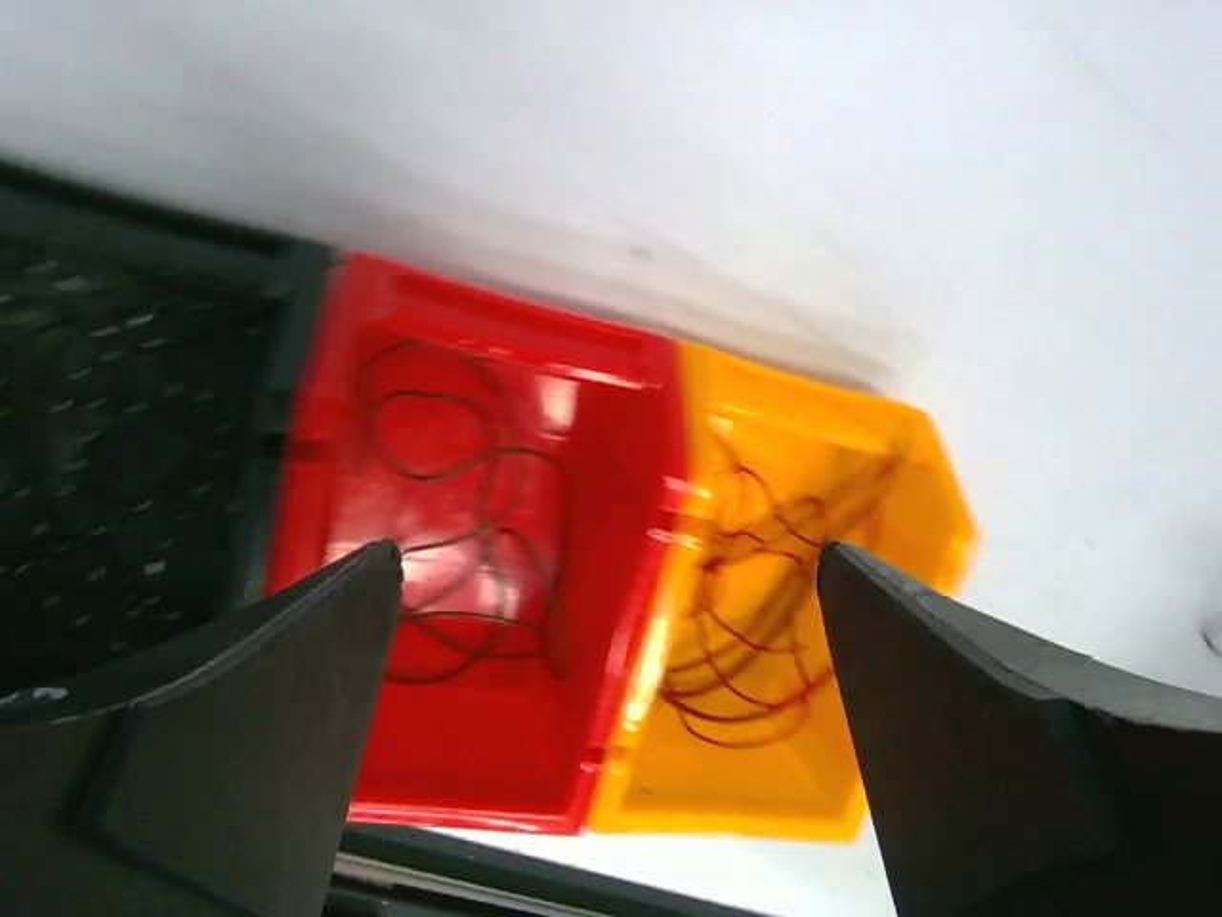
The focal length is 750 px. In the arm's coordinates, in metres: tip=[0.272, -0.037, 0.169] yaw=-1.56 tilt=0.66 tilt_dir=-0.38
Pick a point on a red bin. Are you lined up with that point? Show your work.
Red bin: at (489, 430)
Where the gripper would land if lowered vertically: (503, 411)
Error right in the image ≈ -0.005 m
Error up in the image ≈ -0.007 m
Image right, in the arm's axes = (cos(yaw), sin(yaw)) = (cos(-1.56), sin(-1.56)) = (0.011, -1.000)
Image up, in the arm's axes = (-sin(yaw), cos(yaw)) = (1.000, 0.011)
Move = error right × image right + error up × image up = -0.005 × (0.011, -1.000) + (-0.007) × (1.000, 0.011) = (-0.007, 0.005) m
Target = tip + move = (0.272, -0.037) + (-0.007, 0.005) = (0.265, -0.032) m
Distance to move = √((-0.007)² + 0.005²) = 0.009 m
Lined up (within 0.02 m)? 0.009 < 0.02, so yes
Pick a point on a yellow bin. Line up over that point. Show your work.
Yellow bin: at (732, 740)
Where the gripper would land if lowered vertically: (503, 411)
Error right in the image ≈ 0.088 m
Error up in the image ≈ -0.145 m
Image right, in the arm's axes = (cos(yaw), sin(yaw)) = (cos(-1.56), sin(-1.56)) = (0.011, -1.000)
Image up, in the arm's axes = (-sin(yaw), cos(yaw)) = (1.000, 0.011)
Move = error right × image right + error up × image up = 0.088 × (0.011, -1.000) + (-0.145) × (1.000, 0.011) = (-0.144, -0.090) m
Target = tip + move = (0.272, -0.037) + (-0.144, -0.090) = (0.128, -0.127) m
Distance to move = √((-0.144)² + (-0.090)²) = 0.170 m
Already lined up (within 0.02 m)? 0.170 ≥ 0.02, so no
